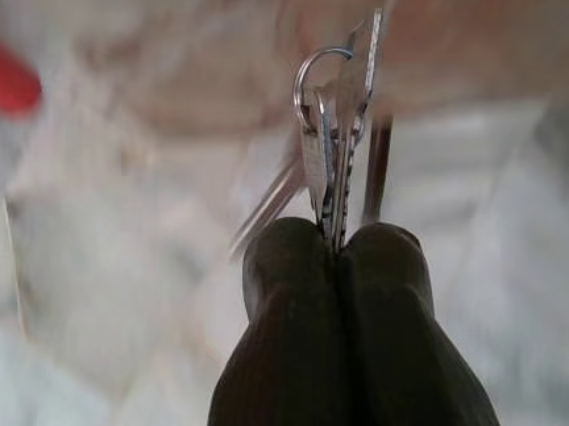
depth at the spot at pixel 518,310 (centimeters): 64.7
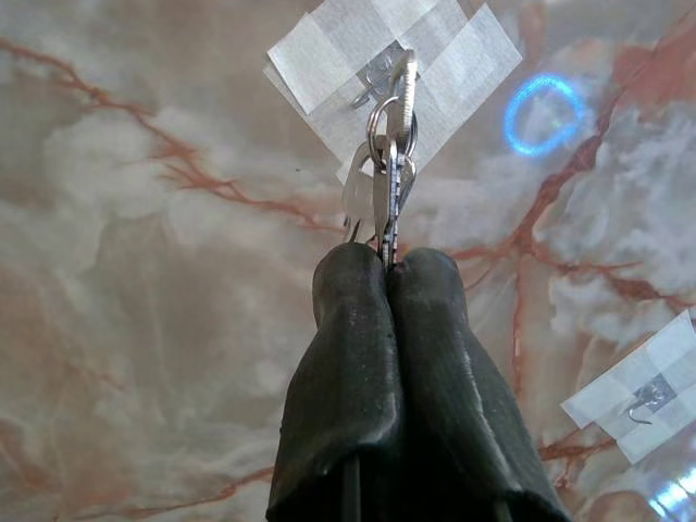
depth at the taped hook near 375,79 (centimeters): 22.2
